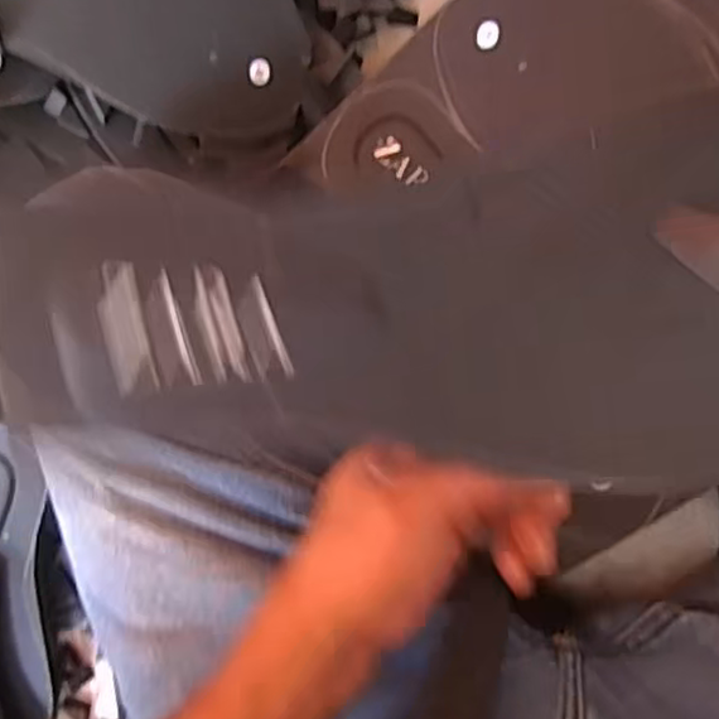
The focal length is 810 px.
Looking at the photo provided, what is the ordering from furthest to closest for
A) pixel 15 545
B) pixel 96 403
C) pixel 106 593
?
pixel 15 545, pixel 106 593, pixel 96 403

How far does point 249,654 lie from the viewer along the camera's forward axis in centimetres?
30.6

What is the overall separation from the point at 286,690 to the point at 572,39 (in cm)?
30.8

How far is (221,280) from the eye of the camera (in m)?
0.207

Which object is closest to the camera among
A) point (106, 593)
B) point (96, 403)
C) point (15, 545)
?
point (96, 403)

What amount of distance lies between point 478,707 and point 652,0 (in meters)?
0.326

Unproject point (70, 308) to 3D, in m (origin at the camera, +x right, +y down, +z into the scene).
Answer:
(-0.073, -0.013, 0.203)

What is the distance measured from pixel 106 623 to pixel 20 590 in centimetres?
12.5

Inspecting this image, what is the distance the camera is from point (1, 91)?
42.5 cm

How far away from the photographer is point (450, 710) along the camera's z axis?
37.1 cm

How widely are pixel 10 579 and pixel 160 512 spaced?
16.8cm

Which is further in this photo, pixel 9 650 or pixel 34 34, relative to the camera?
pixel 9 650

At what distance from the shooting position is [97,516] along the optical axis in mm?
381

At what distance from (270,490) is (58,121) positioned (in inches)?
9.53

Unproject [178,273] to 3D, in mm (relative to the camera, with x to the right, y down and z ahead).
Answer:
(-47, -23, 205)

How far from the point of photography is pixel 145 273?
0.204 m

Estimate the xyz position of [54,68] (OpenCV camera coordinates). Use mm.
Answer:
(-158, -151, 403)

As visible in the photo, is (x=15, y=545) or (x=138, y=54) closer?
(x=138, y=54)

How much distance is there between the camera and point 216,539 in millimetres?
374

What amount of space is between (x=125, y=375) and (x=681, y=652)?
11.67 inches

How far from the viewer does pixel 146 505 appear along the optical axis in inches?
14.80

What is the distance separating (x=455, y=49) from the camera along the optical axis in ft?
1.302
